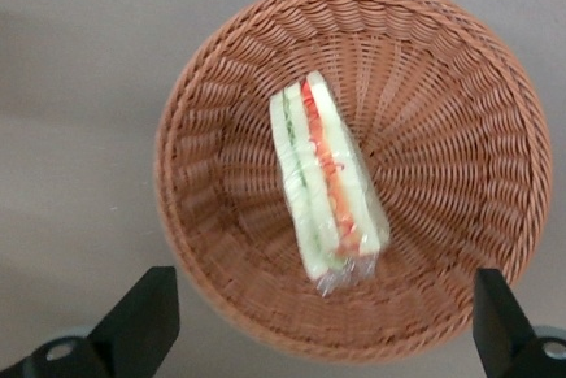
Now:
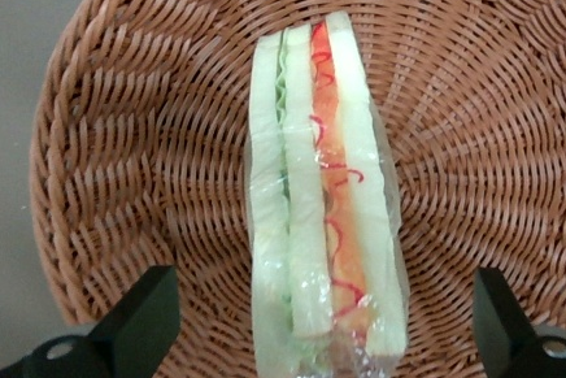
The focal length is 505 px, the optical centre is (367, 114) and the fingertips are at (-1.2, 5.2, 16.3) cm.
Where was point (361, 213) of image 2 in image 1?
[345, 185]
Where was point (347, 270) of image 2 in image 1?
[343, 215]
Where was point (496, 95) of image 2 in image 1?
[423, 97]
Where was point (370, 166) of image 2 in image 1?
[347, 160]
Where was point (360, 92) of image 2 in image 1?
[334, 119]
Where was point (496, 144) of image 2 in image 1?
[430, 128]
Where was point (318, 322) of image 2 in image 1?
[332, 244]
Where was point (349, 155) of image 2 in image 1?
[334, 156]
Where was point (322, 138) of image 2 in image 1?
[318, 150]
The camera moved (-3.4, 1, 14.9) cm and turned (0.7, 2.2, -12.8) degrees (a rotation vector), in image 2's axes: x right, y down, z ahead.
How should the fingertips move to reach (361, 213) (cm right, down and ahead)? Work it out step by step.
In image 1: (345, 185)
Lens distortion: small
With the camera's turn undone = (345, 185) rotated by (-0.7, -2.2, 12.8) degrees = (310, 183)
Shift in x = 310 - 361 = -51 px
Pixels from centre = 310 - 367 = -57 px
Depth = (focal length × move right - pixels from centre × move ahead) / shift = (505 × (-3.4) - (-57) × 14.9) / (-51) = (-1717 - (-849.3)) / (-51) = -867.7 / (-51) = 17.0 cm
Right of the camera = (x - centre x) × depth / focal length = (361 - 367) × 17.0 / 505 = -0.2 cm
Down from the camera = (y - centre y) × depth / focal length = (213 - 114) × 17.0 / 505 = 3.3 cm
Offset = (right, down, depth) - fingertips = (-0.2, 3.3, 17.0) - (-1.2, 5.2, 16.3) = (1.0, -1.9, 0.7) cm
Between the fingers? maybe
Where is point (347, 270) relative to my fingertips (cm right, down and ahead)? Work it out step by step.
In image 1: (343, 215)
Lens distortion: small
With the camera's turn undone = (343, 215) rotated by (-0.7, -2.2, 12.8) degrees = (301, 212)
Shift in y = 212 - 270 = -58 px
Pixels from centre = 212 - 114 = 98 px
Depth = (focal length × move down - pixels from centre × move ahead) / shift = (505 × 1 - 98 × 14.9) / (-58) = (505 - 1460.2) / (-58) = -955.2 / (-58) = 16.5 cm
Right of the camera = (x - centre x) × depth / focal length = (347 - 367) × 16.5 / 505 = -0.7 cm
Down from the camera = (y - centre y) × depth / focal length = (270 - 114) × 16.5 / 505 = 5.1 cm
Offset = (right, down, depth) - fingertips = (-0.7, 5.1, 16.5) - (-1.2, 5.2, 16.3) = (0.5, -0.1, 0.2) cm
Between the fingers? yes
